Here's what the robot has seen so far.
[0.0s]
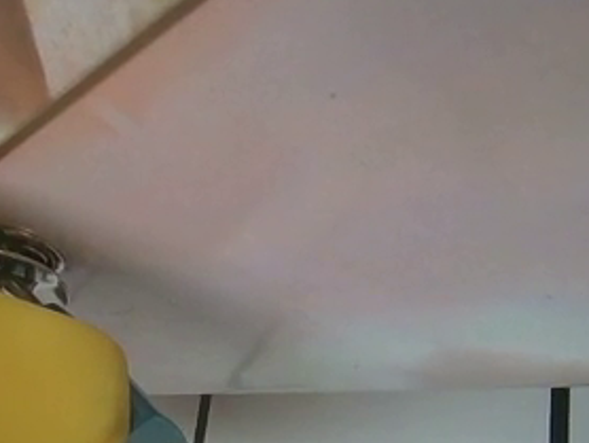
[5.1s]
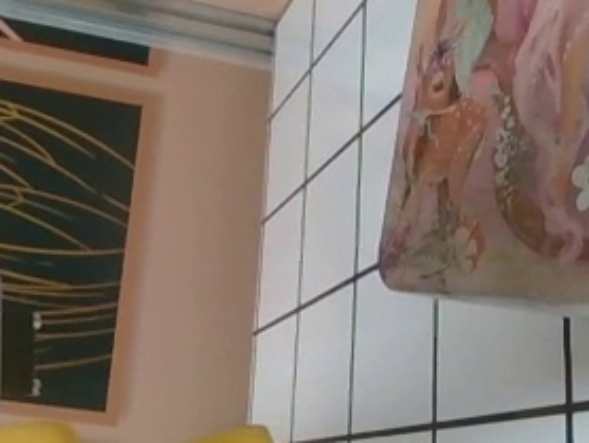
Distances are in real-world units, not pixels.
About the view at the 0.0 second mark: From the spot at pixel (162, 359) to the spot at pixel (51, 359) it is 58 millimeters.
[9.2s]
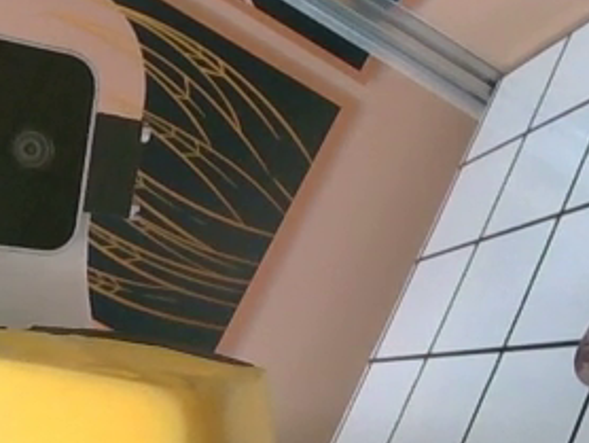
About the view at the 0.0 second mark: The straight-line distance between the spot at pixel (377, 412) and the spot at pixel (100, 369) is 119 millimeters.
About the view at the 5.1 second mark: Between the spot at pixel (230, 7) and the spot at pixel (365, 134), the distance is 357 millimeters.
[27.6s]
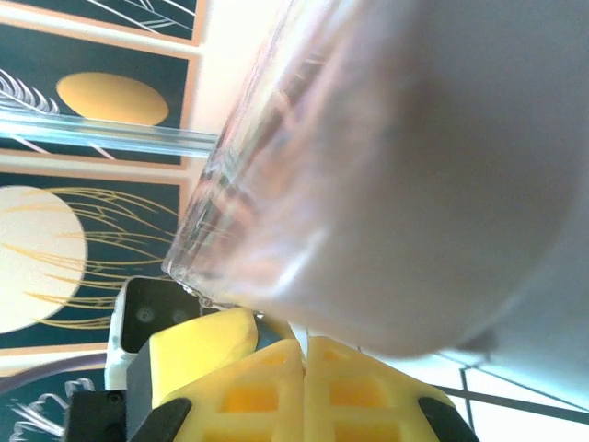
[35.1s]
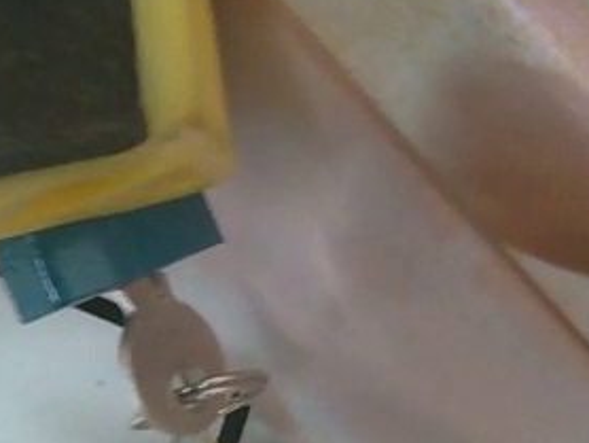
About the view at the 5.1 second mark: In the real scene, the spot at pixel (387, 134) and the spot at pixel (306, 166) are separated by 143 millimeters, point to point.
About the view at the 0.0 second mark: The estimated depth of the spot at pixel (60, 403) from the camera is 97 millimeters.
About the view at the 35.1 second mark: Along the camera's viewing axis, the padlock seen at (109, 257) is 74 millimeters out.
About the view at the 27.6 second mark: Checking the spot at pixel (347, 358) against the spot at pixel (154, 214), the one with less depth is the spot at pixel (347, 358).
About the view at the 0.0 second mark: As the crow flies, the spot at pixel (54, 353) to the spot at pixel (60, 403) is 6 millimeters.
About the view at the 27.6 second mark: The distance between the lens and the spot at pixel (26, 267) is 627 millimeters.
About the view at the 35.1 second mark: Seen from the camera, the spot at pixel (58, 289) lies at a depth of 73 millimeters.
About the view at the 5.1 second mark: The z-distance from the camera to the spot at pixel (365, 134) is 565 millimeters.
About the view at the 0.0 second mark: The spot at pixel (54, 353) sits 100 millimeters from the camera.
